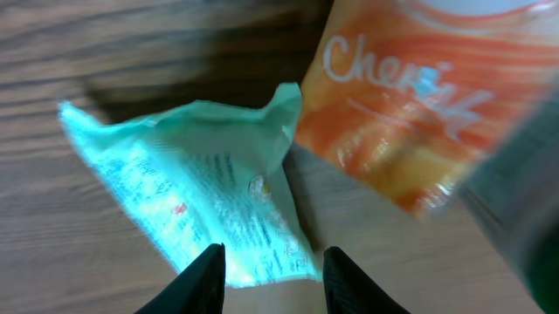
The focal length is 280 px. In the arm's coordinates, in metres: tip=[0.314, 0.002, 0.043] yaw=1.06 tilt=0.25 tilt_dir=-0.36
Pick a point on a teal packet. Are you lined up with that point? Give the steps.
Teal packet: at (201, 201)
Where the gripper would land: (274, 211)
Gap right in the image ≈ -0.027 m
Gap up in the image ≈ 0.005 m
Image right, in the arm's axes = (cos(yaw), sin(yaw)) = (cos(1.06), sin(1.06)) = (0.489, 0.872)
Image up, in the arm's axes = (-sin(yaw), cos(yaw)) = (-0.872, 0.489)
Move = gap right × image right + gap up × image up = -0.027 × (0.489, 0.872) + 0.005 × (-0.872, 0.489) = (-0.018, -0.021) m
Goal = tip + move = (0.314, 0.002) + (-0.018, -0.021) = (0.296, -0.019) m
Length of the move = √((-0.018)² + (-0.021)²) = 0.028 m
Lined up (within 0.02 m)? 0.028 ≥ 0.02, so no
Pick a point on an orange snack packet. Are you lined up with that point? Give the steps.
Orange snack packet: at (406, 113)
Where the gripper would land: (274, 211)
Gap right in the image ≈ 0.036 m
Gap up in the image ≈ 0.048 m
Image right, in the arm's axes = (cos(yaw), sin(yaw)) = (cos(1.06), sin(1.06)) = (0.489, 0.872)
Image up, in the arm's axes = (-sin(yaw), cos(yaw)) = (-0.872, 0.489)
Move = gap right × image right + gap up × image up = 0.036 × (0.489, 0.872) + 0.048 × (-0.872, 0.489) = (-0.024, 0.055) m
Goal = tip + move = (0.314, 0.002) + (-0.024, 0.055) = (0.290, 0.057) m
Length of the move = √((-0.024)² + 0.055²) = 0.060 m
Lined up (within 0.02 m)? 0.060 ≥ 0.02, so no
